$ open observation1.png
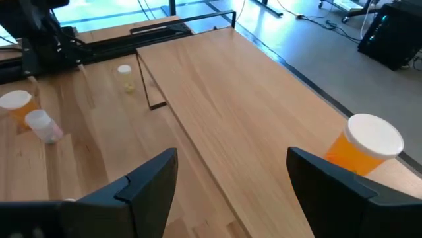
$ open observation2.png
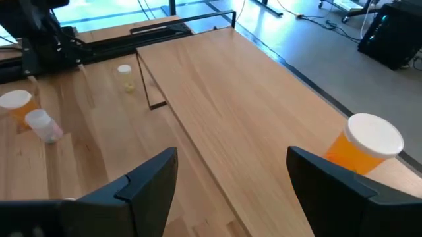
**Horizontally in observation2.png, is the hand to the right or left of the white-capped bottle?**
Right.

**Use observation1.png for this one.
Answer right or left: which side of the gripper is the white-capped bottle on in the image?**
Left.

